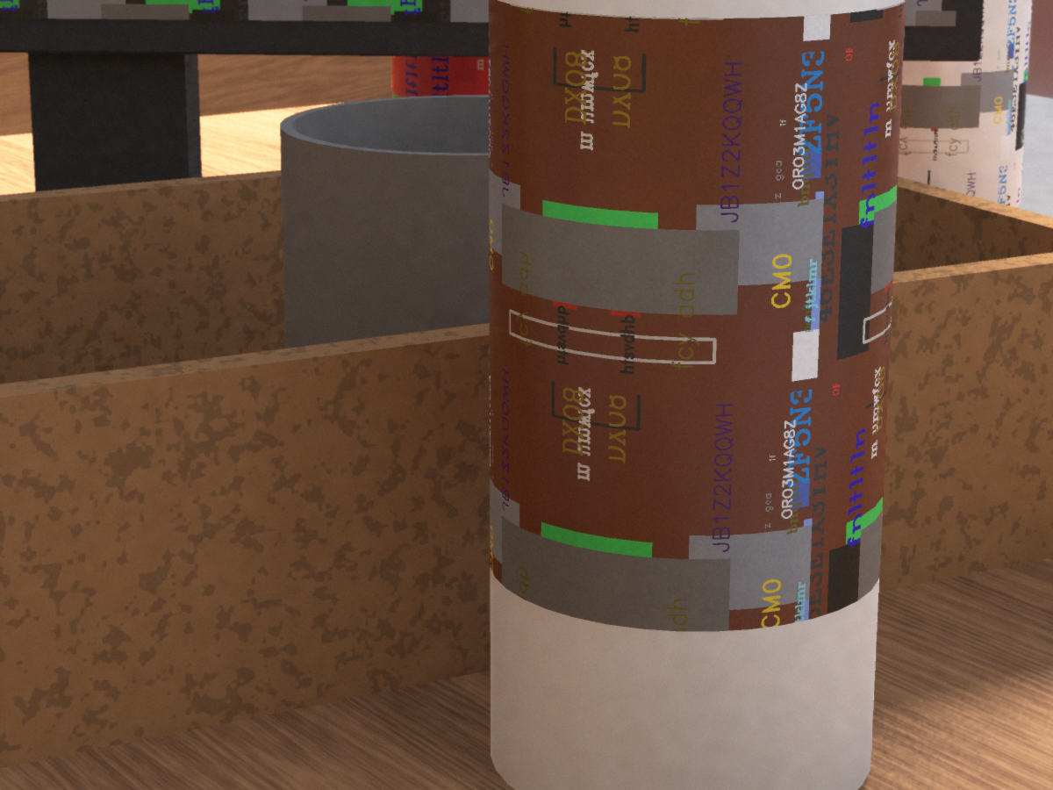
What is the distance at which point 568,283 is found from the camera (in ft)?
1.385

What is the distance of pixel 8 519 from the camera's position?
18.01 inches

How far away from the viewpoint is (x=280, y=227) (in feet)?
2.227

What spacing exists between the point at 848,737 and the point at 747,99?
0.415 feet

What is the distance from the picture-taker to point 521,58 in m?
0.421

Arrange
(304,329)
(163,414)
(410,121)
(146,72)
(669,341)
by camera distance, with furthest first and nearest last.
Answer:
1. (146,72)
2. (410,121)
3. (304,329)
4. (163,414)
5. (669,341)

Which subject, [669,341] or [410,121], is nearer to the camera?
[669,341]

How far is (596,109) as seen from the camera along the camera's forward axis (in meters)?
0.411

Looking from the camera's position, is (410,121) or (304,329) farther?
(410,121)

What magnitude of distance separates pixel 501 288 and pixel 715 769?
97mm

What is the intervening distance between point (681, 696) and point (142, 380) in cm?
12.1

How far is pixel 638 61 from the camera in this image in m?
0.405

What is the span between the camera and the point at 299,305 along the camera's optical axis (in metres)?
0.568

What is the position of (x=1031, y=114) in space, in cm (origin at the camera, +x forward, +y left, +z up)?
(627.0, -132.6, 73.6)

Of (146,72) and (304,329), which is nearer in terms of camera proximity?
(304,329)

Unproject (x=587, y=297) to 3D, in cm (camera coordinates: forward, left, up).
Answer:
(42.0, -1.1, 1.7)

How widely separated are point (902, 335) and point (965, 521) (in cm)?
5.3

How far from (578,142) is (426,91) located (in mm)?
511

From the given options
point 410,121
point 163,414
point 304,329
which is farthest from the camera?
point 410,121

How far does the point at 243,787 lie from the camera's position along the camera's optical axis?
1.511 ft

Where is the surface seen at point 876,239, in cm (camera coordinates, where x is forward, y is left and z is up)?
(42.9, -6.3, 2.8)

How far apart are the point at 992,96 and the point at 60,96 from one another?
0.374m

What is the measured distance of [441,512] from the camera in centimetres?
50.3
